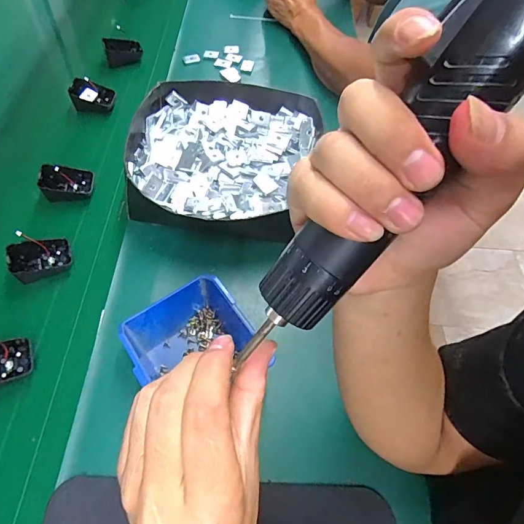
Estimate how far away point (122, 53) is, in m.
0.703
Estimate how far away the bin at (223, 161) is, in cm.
52.7
